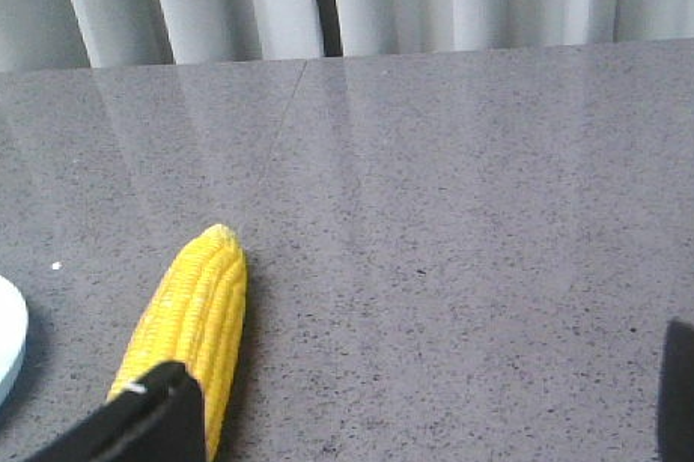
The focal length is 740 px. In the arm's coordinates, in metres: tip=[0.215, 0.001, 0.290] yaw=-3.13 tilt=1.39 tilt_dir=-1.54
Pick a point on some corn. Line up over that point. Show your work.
Corn: at (190, 324)
Going straight down, the gripper lands: below the image
Gap right in the image ≈ -0.126 m
Gap up in the image ≈ 0.186 m
Image right, in the arm's axes = (cos(yaw), sin(yaw)) = (cos(-3.13), sin(-3.13)) = (-1.000, -0.012)
Image up, in the arm's axes = (-sin(yaw), cos(yaw)) = (0.012, -1.000)
Move = gap right · image right + gap up · image up = -0.126 · (-1.000, -0.012) + 0.186 · (0.012, -1.000) = (0.128, -0.184) m
New position = tip + move = (0.215, 0.001) + (0.128, -0.184) = (0.343, -0.183) m
Distance to move = √(0.128² + (-0.184)²) = 0.224 m
Lined up before the move (within 0.02 m)? 0.224 ≥ 0.02, so no
